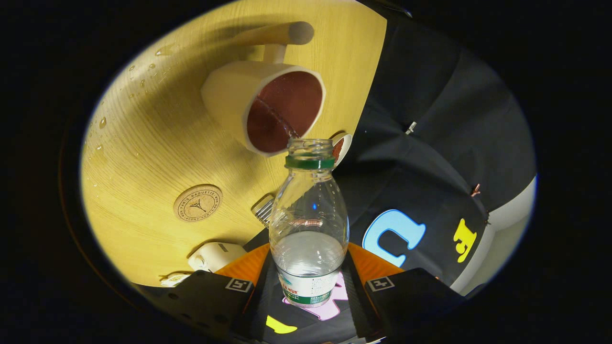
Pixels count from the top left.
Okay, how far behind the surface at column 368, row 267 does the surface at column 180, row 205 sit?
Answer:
0.104 metres.
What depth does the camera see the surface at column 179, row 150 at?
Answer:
0.148 metres.
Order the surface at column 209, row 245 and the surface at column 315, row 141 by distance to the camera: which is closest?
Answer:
The surface at column 315, row 141.
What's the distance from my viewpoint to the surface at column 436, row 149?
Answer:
0.710 metres.
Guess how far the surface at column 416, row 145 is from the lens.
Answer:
0.789 metres.
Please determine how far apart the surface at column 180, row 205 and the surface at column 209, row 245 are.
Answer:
0.165 metres.
